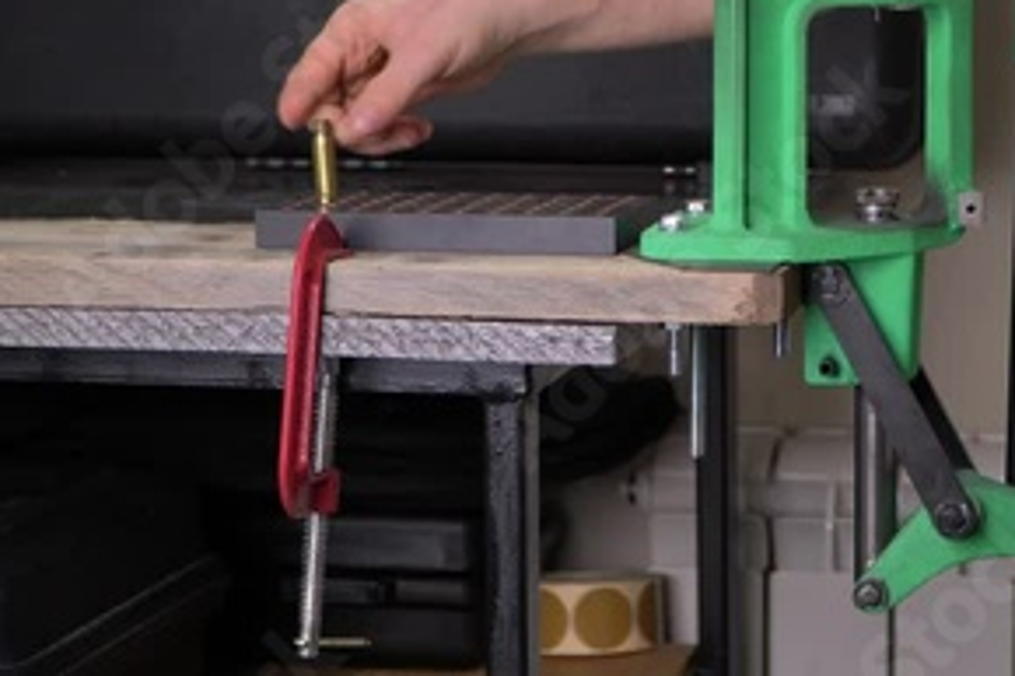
What's the depth to the green reloading press? (in m)
2.49 m
